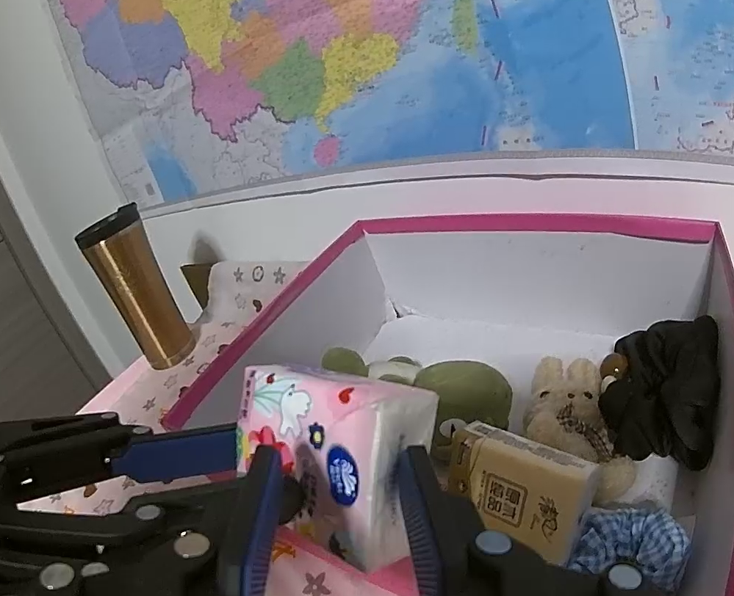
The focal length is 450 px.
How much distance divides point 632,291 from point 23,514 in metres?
0.352

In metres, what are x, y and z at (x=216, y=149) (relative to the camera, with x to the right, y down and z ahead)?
(-0.177, -0.183, 0.503)

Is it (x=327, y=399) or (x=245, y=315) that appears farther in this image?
(x=245, y=315)

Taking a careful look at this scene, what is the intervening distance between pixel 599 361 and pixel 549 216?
11.2cm

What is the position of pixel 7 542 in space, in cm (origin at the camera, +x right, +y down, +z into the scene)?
(-9.8, 6.4, 8.0)

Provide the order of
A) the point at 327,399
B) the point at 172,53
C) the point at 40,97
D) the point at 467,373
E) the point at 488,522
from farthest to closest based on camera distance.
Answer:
1. the point at 40,97
2. the point at 172,53
3. the point at 467,373
4. the point at 488,522
5. the point at 327,399

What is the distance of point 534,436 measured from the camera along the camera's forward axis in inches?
8.76

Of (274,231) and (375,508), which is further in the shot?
(274,231)

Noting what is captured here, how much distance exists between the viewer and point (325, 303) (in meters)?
0.358

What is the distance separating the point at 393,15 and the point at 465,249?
194 millimetres

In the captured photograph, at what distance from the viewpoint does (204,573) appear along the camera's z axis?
6.5cm

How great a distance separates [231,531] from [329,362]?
0.693 feet

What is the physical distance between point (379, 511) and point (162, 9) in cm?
55.5

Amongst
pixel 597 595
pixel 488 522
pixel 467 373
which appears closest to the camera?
pixel 597 595

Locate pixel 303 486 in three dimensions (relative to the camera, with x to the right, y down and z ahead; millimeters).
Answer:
(-19, 57, 129)

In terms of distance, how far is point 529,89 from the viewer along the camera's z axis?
11.04 inches

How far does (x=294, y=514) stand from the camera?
0.125 metres

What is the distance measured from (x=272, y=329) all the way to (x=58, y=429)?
17.9 cm

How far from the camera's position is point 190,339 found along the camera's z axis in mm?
531

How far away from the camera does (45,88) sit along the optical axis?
0.682m

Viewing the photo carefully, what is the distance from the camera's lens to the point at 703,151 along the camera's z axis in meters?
0.227

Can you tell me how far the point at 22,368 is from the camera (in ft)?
3.666
